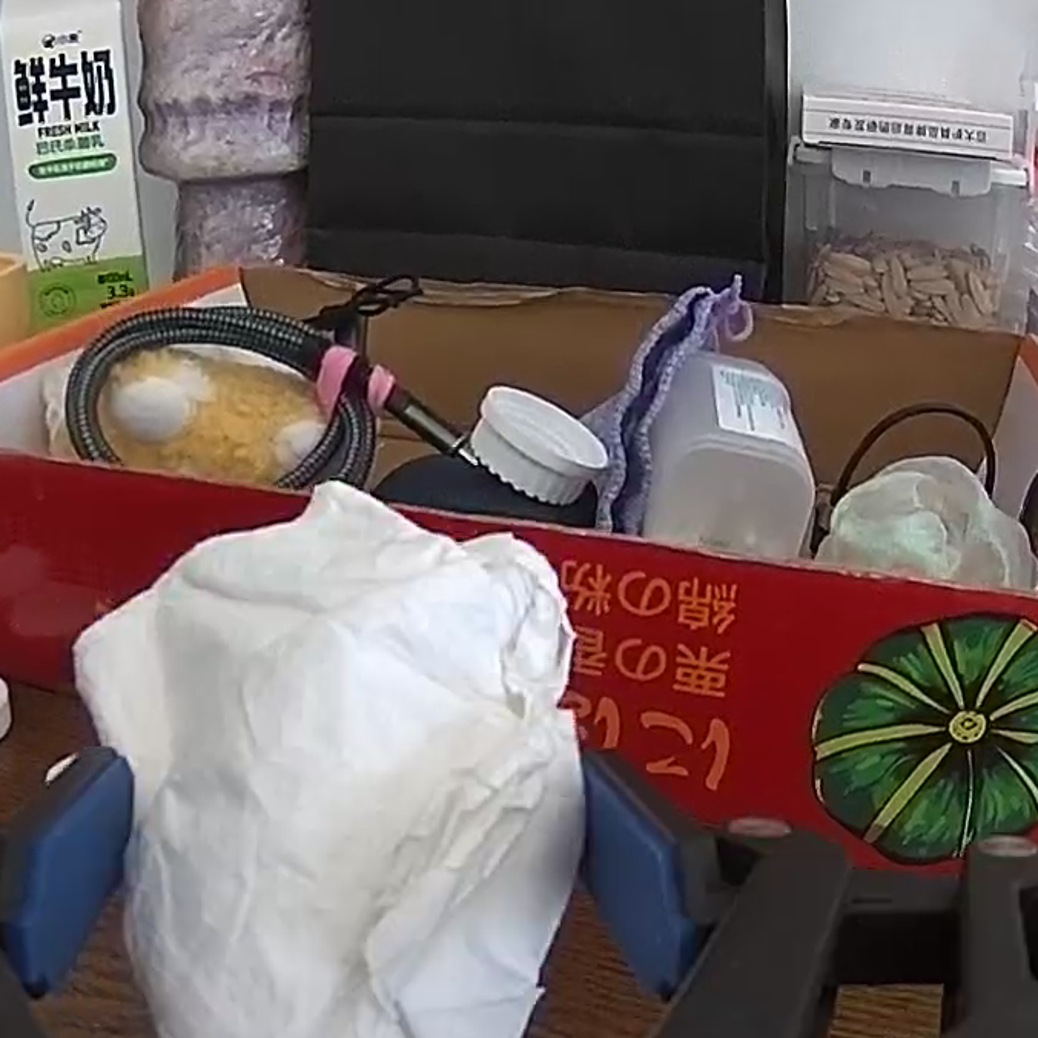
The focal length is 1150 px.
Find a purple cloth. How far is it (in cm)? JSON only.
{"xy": [705, 320], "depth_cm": 29.6}
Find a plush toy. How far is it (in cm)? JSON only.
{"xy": [194, 410], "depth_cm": 33.4}
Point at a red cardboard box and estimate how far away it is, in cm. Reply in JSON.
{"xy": [909, 722], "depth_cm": 19.9}
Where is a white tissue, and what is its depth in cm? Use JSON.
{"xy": [330, 708], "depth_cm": 13.1}
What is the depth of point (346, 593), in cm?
14.8
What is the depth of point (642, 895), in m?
0.102
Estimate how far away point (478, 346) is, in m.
0.449
